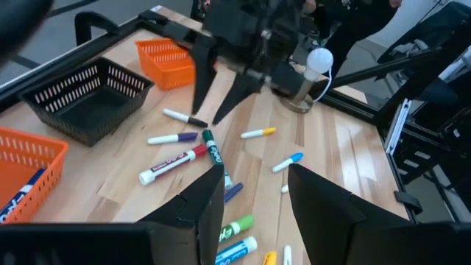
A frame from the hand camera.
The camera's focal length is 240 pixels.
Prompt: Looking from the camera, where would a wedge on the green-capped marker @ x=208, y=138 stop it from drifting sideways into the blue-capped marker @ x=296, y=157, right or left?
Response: Right.

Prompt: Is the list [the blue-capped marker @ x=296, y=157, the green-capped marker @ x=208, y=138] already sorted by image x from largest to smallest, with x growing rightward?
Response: Yes.

